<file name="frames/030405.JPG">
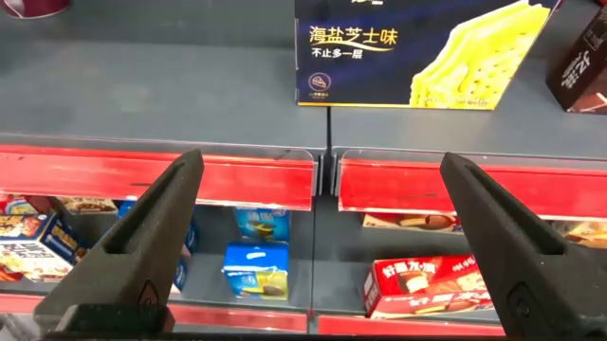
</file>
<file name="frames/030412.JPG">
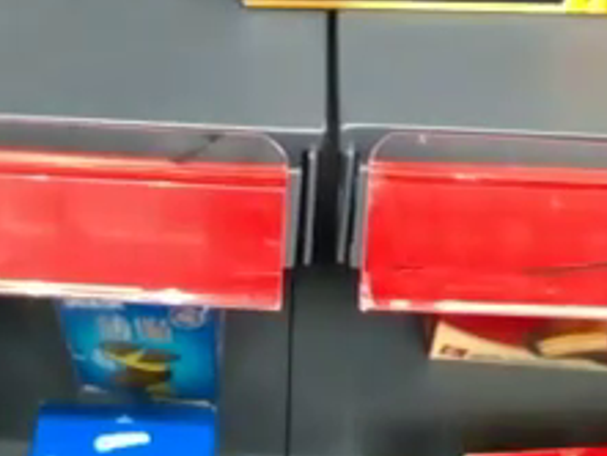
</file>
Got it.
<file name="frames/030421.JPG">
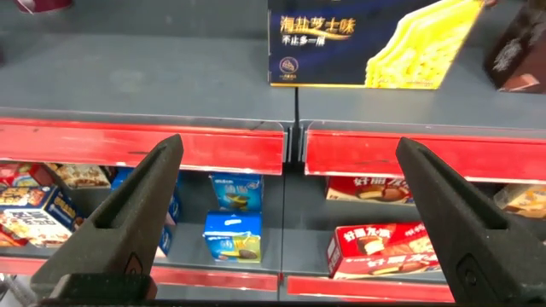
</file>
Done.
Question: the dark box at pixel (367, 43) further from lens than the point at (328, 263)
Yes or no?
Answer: No.

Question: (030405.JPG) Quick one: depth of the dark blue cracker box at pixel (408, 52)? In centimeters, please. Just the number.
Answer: 22.2

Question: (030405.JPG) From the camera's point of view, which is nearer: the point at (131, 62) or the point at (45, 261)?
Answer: point at (131, 62)

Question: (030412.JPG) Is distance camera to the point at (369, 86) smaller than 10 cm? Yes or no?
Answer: No.

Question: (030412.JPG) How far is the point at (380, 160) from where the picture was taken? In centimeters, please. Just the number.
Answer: 22.7

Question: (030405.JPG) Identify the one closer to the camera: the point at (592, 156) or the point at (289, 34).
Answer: point at (592, 156)

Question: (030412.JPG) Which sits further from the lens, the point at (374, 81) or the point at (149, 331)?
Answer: point at (149, 331)

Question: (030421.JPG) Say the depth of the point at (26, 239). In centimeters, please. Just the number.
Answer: 54.3

